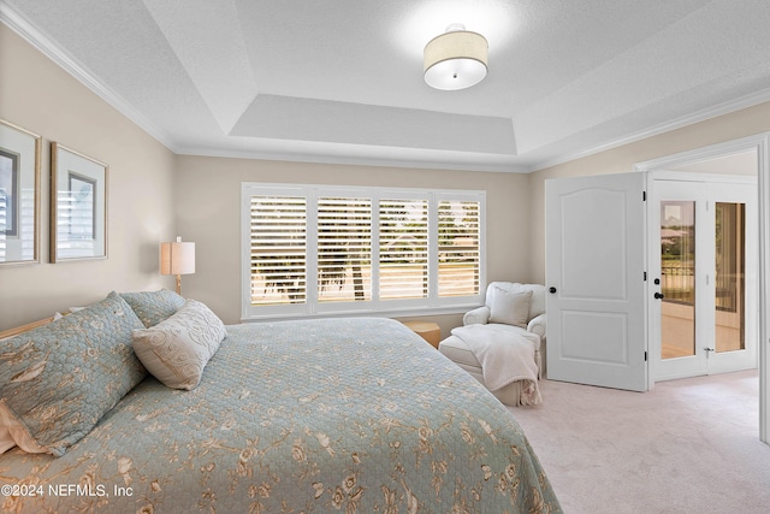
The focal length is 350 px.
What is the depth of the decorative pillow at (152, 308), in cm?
192.1
